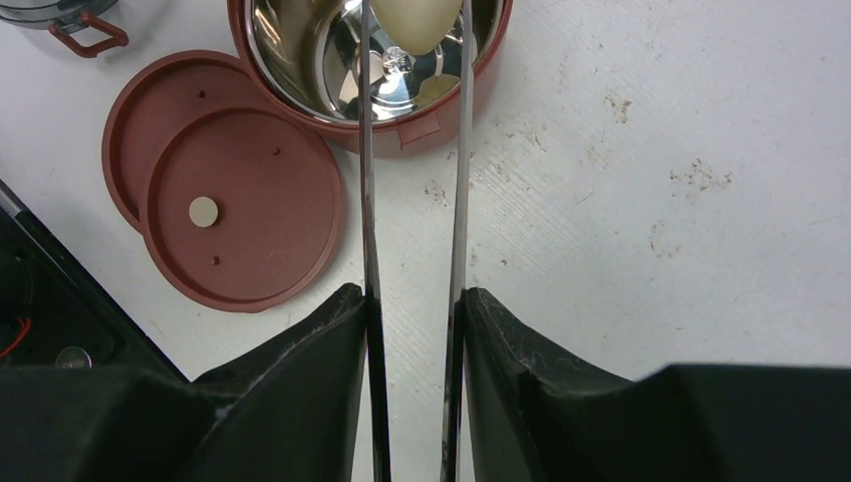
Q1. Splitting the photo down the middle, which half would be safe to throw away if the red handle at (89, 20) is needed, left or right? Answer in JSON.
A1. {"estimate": "right"}

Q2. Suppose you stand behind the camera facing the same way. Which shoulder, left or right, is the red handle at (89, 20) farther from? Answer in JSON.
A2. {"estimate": "right"}

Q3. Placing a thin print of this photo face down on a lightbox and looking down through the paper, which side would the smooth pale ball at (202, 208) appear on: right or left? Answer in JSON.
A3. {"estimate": "right"}

